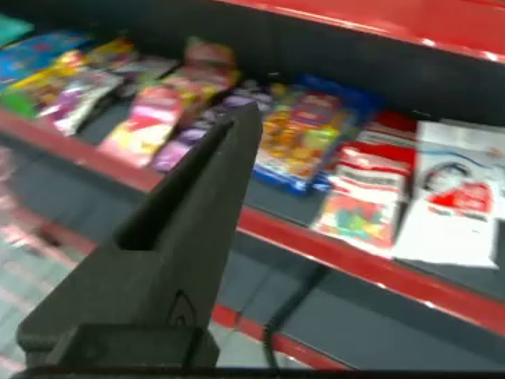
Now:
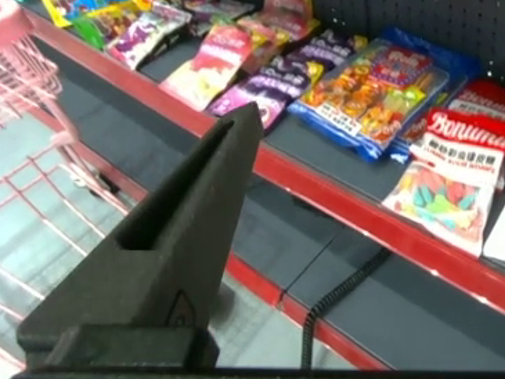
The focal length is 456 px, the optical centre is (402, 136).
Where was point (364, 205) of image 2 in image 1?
[296, 230]
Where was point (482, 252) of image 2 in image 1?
[393, 255]
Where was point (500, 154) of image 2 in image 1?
[399, 175]
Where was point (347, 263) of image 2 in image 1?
[291, 280]
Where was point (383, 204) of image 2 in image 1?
[311, 227]
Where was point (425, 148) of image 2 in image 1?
[341, 178]
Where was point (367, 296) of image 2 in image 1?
[315, 306]
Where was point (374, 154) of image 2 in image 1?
[300, 188]
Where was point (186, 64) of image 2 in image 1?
[121, 125]
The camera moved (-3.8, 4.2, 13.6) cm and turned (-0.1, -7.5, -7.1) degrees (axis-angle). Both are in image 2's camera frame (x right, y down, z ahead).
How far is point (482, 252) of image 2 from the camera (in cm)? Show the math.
Same point in image 1: (393, 255)
Lens distortion: small
Corrected for the turn = (393, 255) rotated by (0.1, 7.5, 7.1) degrees = (438, 256)
Disparity in x = 438 - 482 = -44 px
Pixels from centre = 438 - 402 = 36 px
Depth = (focal length · move right - pixels from centre · move ahead) / disparity = (456 · (-3.8) - 36 · 13.6) / (-44) = (-1732.8 - 489.6) / (-44) = -2222.4 / (-44) = 50.5 cm
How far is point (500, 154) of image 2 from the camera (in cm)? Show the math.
Same point in image 1: (399, 175)
Lens distortion: small
Corrected for the turn = (399, 175) rotated by (0.1, 7.5, 7.1) degrees = (454, 178)
Disparity in x = 454 - 500 = -46 px
Pixels from centre = 454 - 402 = 52 px
Depth = (focal length · move right - pixels from centre · move ahead) / disparity = (456 · (-3.8) - 52 · 13.6) / (-46) = (-1732.8 - 707.2) / (-46) = -2440 / (-46) = 53.0 cm
